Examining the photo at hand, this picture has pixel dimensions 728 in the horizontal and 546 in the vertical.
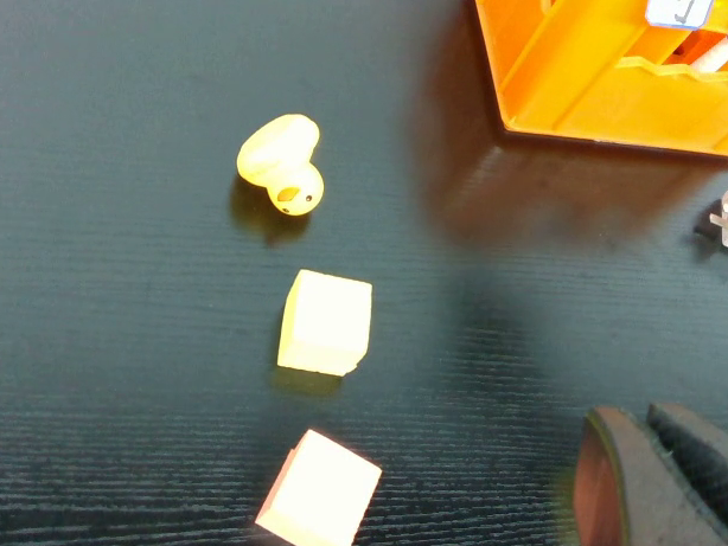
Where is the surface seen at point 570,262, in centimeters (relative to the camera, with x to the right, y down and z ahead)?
(12.8, -0.7, 44.5)

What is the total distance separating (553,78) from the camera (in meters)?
0.433

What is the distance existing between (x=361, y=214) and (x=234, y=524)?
0.184 meters

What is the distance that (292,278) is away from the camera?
38.1 centimetres

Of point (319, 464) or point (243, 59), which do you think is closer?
point (319, 464)

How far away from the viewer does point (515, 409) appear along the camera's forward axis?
38.3 cm

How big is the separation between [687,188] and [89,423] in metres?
0.416

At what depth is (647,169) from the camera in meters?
0.506

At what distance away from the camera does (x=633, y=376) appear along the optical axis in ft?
1.366

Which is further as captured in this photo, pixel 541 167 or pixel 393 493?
pixel 541 167

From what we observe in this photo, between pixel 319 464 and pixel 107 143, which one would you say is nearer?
pixel 319 464

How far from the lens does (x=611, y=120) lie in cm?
47.7

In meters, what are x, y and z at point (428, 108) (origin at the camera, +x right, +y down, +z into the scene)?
(0.042, -0.108, 0.473)

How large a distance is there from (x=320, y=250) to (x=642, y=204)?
23.3 cm

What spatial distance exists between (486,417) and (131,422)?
0.177 m

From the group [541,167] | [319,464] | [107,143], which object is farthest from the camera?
[541,167]

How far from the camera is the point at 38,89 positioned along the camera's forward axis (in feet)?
1.284

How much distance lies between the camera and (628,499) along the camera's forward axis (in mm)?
84

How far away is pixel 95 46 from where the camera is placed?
0.417 meters

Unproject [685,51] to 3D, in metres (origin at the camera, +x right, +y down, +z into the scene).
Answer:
(0.200, -0.138, 0.452)

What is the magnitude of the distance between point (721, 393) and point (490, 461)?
0.163 metres

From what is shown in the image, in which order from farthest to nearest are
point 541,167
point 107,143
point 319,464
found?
point 541,167, point 107,143, point 319,464

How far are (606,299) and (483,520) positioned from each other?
16.5cm
